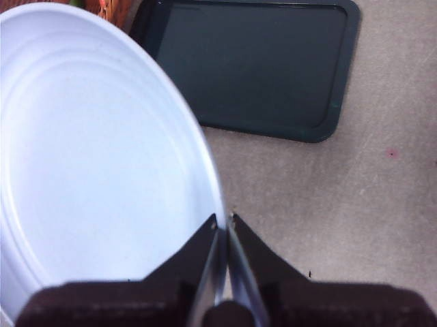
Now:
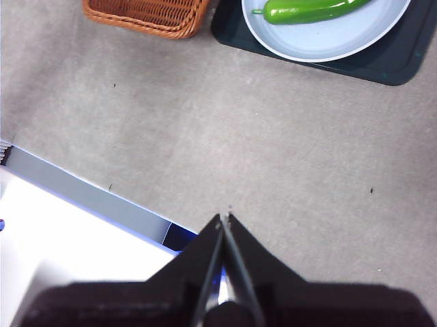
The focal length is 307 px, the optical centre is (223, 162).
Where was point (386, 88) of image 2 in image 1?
[306, 146]
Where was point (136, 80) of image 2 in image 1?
hidden
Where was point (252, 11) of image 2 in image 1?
hidden
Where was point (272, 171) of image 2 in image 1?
hidden
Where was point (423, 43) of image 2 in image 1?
[338, 92]
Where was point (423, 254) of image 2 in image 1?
out of view
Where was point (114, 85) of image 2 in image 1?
hidden
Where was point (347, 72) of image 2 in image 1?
[262, 132]
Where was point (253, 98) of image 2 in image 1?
hidden
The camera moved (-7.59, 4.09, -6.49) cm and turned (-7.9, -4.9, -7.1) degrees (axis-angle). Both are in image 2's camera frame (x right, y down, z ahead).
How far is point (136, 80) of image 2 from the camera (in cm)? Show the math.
Same point in image 1: hidden, so can't triangulate
Depth ≈ 47.3 cm
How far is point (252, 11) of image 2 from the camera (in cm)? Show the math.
Same point in image 1: hidden, so can't triangulate
Depth ≈ 40.6 cm
